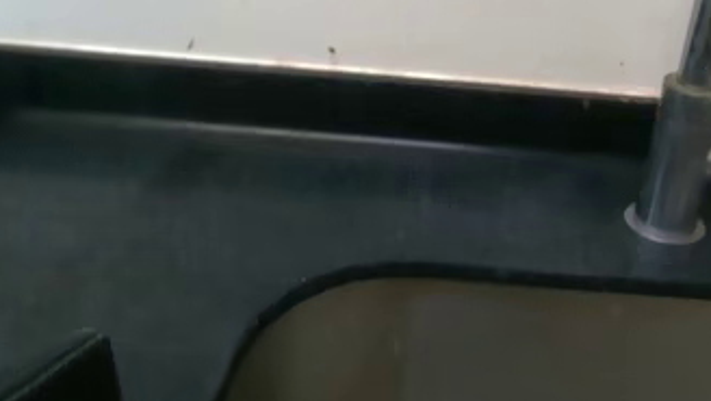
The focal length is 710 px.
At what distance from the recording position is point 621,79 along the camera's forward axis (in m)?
0.456

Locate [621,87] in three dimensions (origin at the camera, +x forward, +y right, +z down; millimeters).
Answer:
(459, 180, -76)

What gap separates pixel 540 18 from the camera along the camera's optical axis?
0.445m

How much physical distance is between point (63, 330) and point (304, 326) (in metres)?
0.106

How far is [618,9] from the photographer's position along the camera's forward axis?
434 millimetres

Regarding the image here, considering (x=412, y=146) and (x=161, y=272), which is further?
(x=412, y=146)

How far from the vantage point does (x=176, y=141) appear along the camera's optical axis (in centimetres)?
48.9

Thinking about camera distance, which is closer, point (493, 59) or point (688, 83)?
point (688, 83)

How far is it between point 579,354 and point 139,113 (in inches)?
13.05

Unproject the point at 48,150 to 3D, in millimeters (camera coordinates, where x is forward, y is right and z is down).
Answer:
(480, -191, -33)

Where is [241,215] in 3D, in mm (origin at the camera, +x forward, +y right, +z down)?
(415, -62, 8)

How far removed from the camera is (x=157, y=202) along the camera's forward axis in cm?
42.8

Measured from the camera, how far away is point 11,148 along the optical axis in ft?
1.584

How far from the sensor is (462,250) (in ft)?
1.257

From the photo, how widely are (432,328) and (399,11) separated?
20.5 cm

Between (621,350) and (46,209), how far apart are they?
32.7 centimetres

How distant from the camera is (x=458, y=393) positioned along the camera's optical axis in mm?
407

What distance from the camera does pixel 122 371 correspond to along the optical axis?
0.319 metres

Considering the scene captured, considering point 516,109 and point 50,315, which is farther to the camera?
point 516,109

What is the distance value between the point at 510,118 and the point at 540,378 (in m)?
0.169

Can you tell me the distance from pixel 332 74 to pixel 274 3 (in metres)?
0.060
